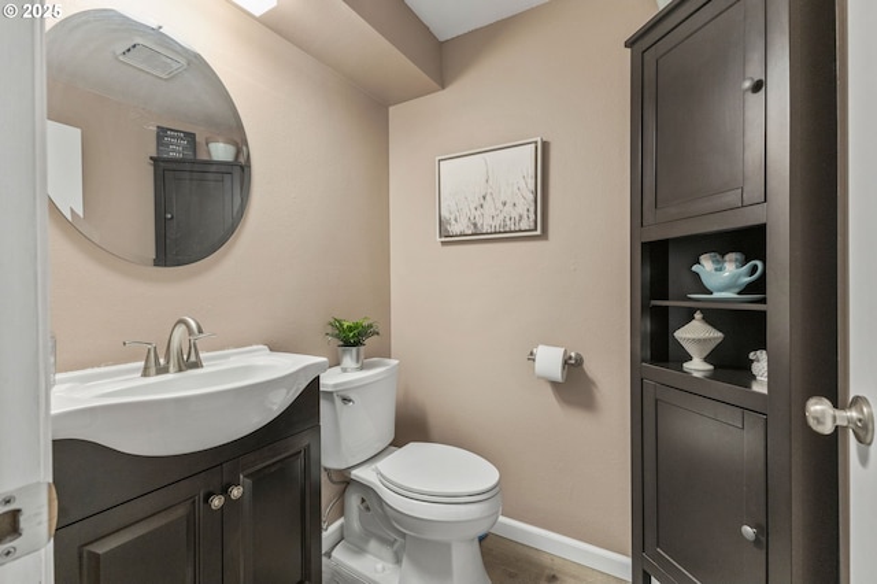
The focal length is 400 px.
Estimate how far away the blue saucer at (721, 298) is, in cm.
110.9
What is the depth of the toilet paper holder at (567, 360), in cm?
163.2
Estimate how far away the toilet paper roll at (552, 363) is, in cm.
161.7
